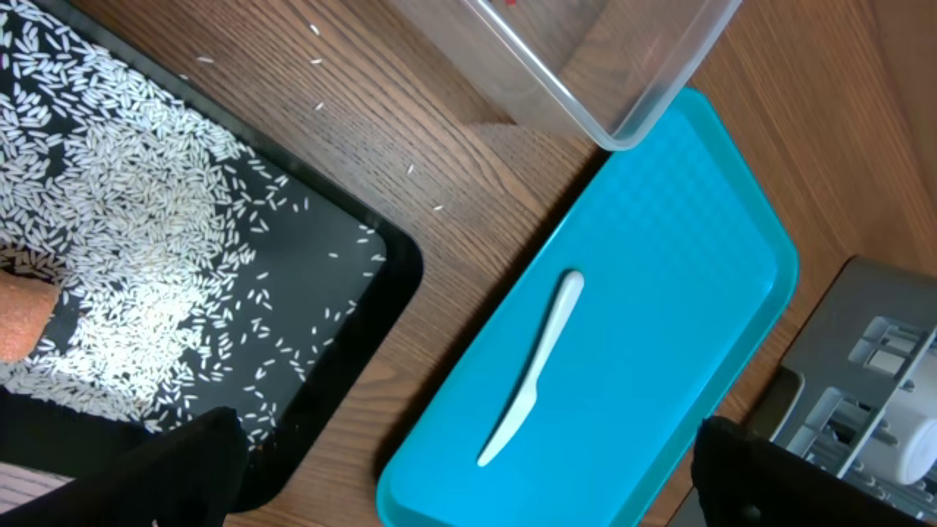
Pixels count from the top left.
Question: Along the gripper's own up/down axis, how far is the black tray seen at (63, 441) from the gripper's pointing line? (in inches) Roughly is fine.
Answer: Go 4 inches down.

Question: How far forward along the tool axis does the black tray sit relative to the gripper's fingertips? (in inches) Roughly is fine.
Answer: About 4 inches.

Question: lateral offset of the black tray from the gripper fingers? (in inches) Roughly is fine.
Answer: 8 inches left, approximately.

